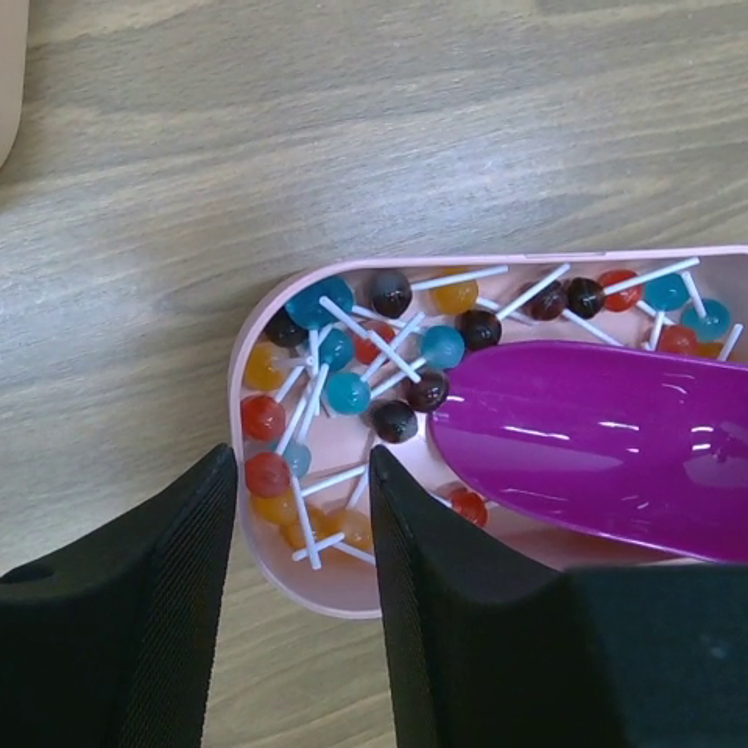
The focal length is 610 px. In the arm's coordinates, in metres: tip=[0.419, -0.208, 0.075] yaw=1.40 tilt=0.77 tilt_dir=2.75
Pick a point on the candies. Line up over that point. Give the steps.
Candies: at (348, 393)
Going straight down, the gripper lands at: (278, 428)
Error right in the image ≈ 0.023 m
Error up in the image ≈ 0.010 m
Image right, in the arm's axes = (cos(yaw), sin(yaw)) = (cos(1.40), sin(1.40)) = (0.170, 0.985)
Image up, in the arm's axes = (-sin(yaw), cos(yaw)) = (-0.985, 0.170)
Move = error right * image right + error up * image up = 0.023 * (0.170, 0.985) + 0.010 * (-0.985, 0.170) = (-0.006, 0.024) m
Goal = tip + move = (0.419, -0.208) + (-0.006, 0.024) = (0.413, -0.184) m
Distance to move = sqrt((-0.006)^2 + 0.024^2) = 0.025 m
Lined up already (within 0.02 m)? 0.025 >= 0.02, so no
